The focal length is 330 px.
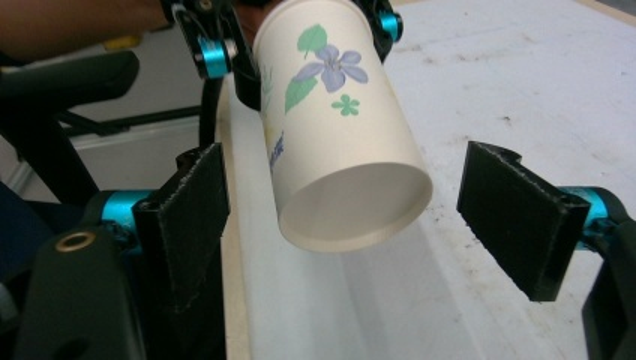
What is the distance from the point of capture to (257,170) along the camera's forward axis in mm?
293

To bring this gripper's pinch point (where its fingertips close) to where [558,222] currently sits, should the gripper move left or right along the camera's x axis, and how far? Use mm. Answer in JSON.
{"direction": "right", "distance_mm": 40}

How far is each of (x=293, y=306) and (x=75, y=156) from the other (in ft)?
1.346

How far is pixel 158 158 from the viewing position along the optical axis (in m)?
1.319

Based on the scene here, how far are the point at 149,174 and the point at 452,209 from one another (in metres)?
1.266

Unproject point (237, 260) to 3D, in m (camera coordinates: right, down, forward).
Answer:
(-0.057, 0.058, 0.233)

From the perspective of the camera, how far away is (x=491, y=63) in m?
0.374

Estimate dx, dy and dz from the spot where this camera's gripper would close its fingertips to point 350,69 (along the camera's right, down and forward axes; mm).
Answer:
(3, -46, 5)

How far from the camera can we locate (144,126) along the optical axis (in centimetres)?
147.2

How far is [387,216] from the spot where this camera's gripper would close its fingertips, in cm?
2.1

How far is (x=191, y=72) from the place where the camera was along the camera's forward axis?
5.815 ft

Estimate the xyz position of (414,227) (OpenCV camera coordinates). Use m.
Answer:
(0.070, 0.035, 0.237)

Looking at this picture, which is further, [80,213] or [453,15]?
[453,15]

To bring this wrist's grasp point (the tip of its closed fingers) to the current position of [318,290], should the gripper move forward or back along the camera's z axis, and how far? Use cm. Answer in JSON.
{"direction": "forward", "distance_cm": 9.9}

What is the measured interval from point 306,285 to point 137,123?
1539 millimetres

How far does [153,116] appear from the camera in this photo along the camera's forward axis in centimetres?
148.3

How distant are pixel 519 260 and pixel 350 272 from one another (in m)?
0.150

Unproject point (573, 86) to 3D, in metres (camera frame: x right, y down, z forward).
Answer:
(0.263, -0.096, 0.332)

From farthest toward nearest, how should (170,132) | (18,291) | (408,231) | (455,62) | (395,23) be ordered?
(170,132)
(455,62)
(408,231)
(395,23)
(18,291)

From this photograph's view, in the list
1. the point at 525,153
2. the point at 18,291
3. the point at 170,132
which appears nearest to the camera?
the point at 18,291

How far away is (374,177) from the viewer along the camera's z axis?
10.3 cm

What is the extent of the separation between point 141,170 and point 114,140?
0.915ft

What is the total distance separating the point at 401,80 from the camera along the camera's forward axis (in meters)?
0.368

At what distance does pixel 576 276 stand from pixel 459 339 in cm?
8.8

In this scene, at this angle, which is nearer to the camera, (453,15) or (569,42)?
(569,42)

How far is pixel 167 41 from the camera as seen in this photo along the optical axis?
2.097m

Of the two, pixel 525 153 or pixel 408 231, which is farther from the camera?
pixel 525 153
